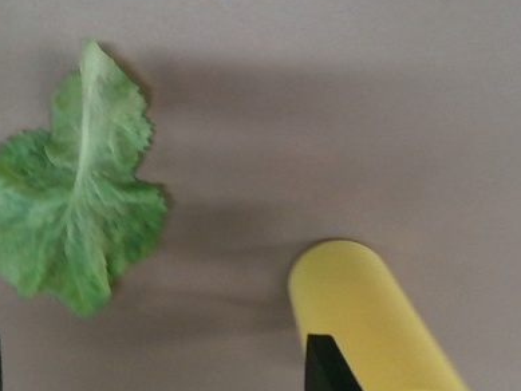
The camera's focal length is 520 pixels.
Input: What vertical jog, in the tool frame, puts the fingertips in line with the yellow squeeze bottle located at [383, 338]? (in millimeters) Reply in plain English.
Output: You'd move 21 mm down.
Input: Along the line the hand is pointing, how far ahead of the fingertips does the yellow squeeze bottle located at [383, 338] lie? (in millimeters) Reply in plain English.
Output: Close to 49 mm.
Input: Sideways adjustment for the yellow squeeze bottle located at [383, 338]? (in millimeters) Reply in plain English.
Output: About 92 mm right, I think.
